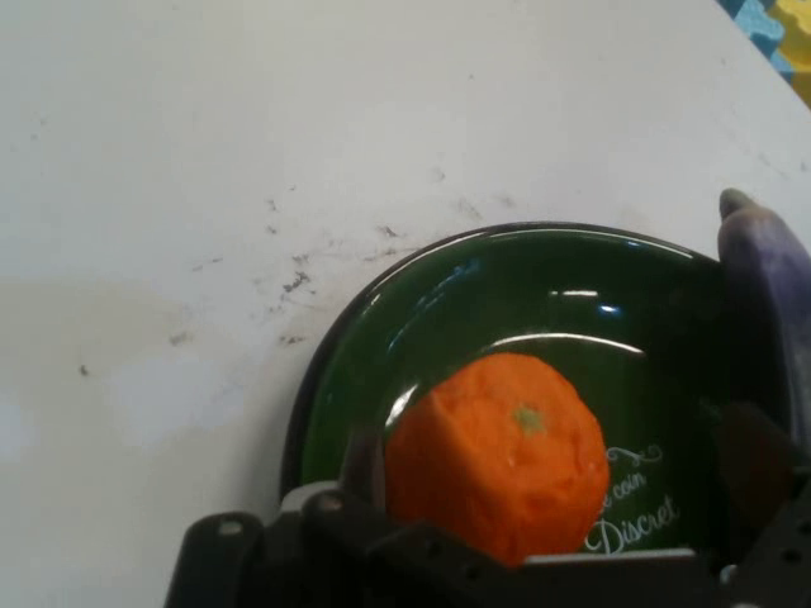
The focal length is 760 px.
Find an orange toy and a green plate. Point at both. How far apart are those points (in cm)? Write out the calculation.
Orange toy: at (502, 456), depth ≈ 19.9 cm
Green plate: at (380, 367), depth ≈ 25.1 cm
Gap across the image ≈ 3.8 cm
Depth gap = 25.1 − 19.9 = 5.2 cm
Total distance = √(gap across the image² + depth gap²) = √(3.8² + 5.2²) = 6.4 cm
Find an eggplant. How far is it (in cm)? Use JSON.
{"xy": [760, 298], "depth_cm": 26.5}
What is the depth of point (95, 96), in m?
0.324
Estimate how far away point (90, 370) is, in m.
0.244
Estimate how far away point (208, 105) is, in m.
0.338
